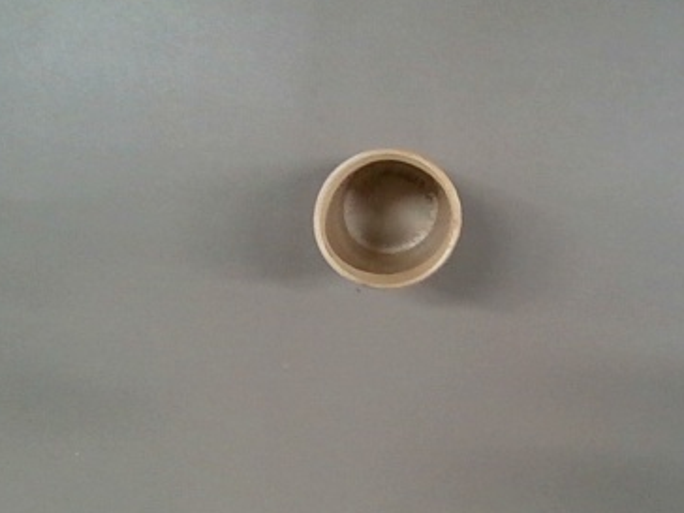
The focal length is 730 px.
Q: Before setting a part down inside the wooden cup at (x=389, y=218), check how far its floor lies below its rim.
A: about 115 mm
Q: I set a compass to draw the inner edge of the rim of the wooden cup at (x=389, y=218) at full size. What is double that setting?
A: about 73 mm
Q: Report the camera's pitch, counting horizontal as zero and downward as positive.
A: about 81°
